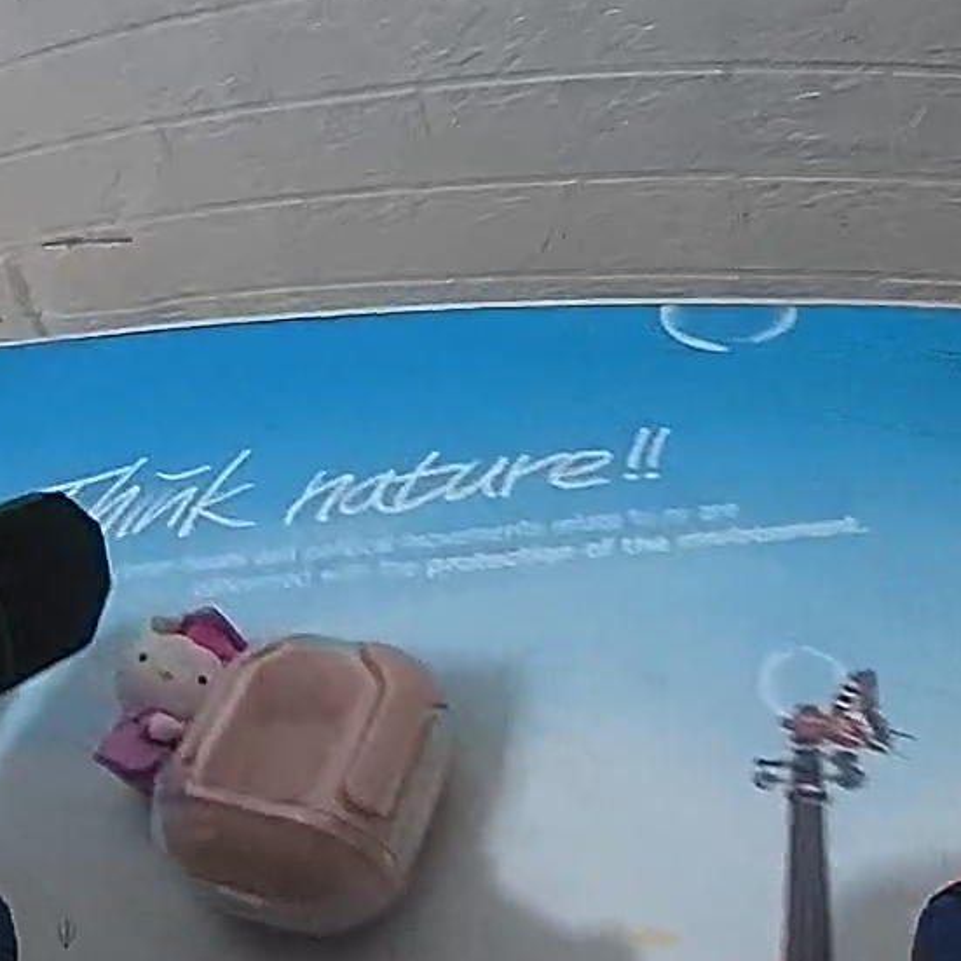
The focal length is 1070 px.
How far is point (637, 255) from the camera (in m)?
0.694
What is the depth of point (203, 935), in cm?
16.2
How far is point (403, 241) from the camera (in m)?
0.730
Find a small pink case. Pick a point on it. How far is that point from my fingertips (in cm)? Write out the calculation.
Where the fingertips would meet: at (473, 865), depth: about 12.9 cm
Small pink case: at (300, 787), depth: about 14.9 cm
Forward = object depth - fingertip depth = 14.9 - 12.9 = 2.0 cm
Right of the fingertips: about -2.4 cm
Down from the fingertips: about -0.6 cm
Distance = sqrt(forward^2 + right^2 + down^2) = sqrt(2.0^2 + (-2.4)^2 + (-0.6)^2) = 3.2 cm
